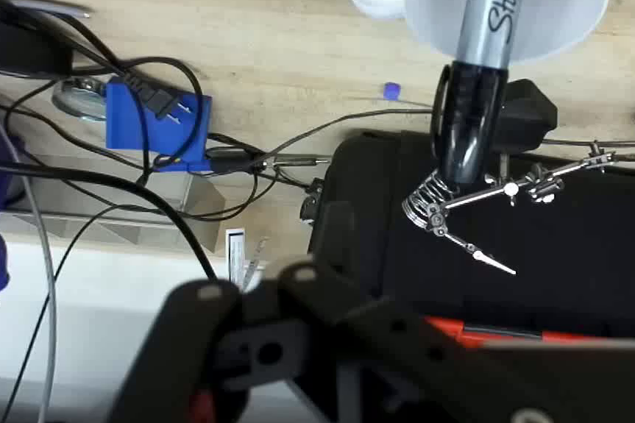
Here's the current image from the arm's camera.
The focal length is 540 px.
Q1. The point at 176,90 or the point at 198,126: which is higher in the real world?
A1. The point at 198,126

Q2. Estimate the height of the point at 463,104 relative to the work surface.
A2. 0.109 metres

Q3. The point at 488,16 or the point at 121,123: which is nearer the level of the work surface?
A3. The point at 121,123

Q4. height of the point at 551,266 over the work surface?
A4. 0.110 metres

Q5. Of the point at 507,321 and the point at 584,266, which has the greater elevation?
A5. The point at 507,321

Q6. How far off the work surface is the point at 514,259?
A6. 0.107 metres

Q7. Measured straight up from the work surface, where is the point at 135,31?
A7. 0.000 metres

